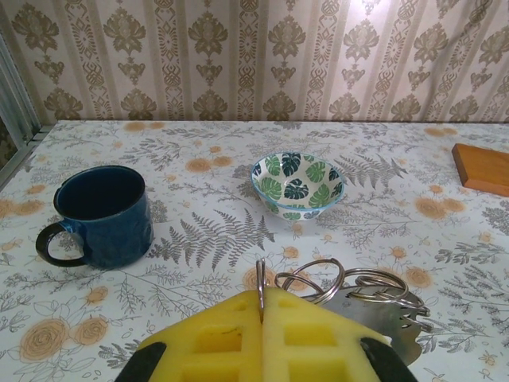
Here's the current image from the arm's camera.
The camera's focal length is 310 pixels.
Question: If someone looks at this photo as it is, which side, right or left, should they search for the dark blue mug?
Answer: left

Question: If a curtain were drawn across the photo starting from the right edge, would the dark blue mug be hidden before the centre is?
Answer: no

